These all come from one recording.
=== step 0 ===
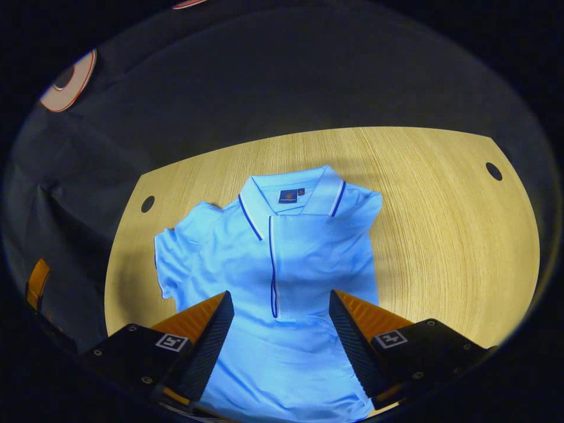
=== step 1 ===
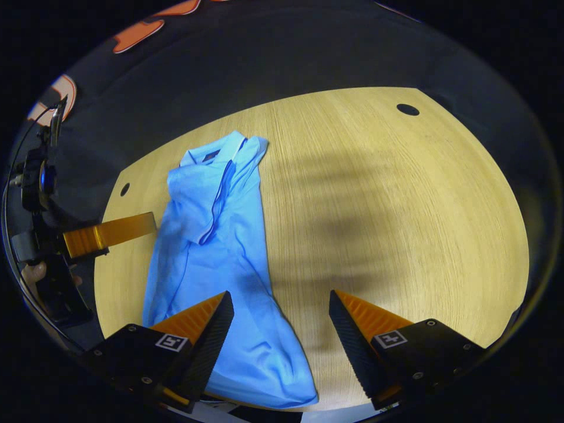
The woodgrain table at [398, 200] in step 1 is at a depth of 0.208 m.
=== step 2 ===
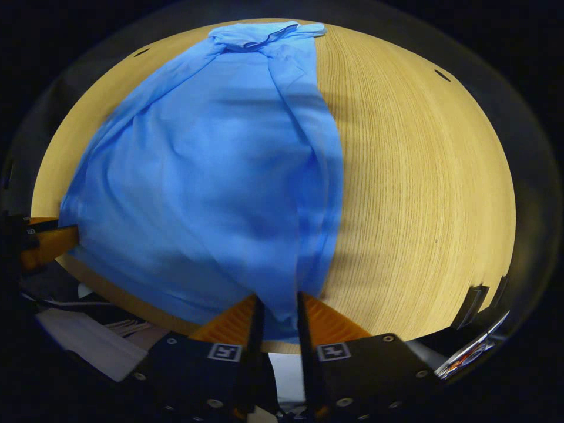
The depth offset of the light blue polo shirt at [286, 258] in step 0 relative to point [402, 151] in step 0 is -0.056 m.
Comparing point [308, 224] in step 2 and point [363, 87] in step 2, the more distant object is point [363, 87] in step 2.
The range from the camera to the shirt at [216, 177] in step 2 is 0.125 m.
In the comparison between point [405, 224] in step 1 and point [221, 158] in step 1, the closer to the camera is point [405, 224] in step 1.
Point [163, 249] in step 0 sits 0.293 m from the camera.
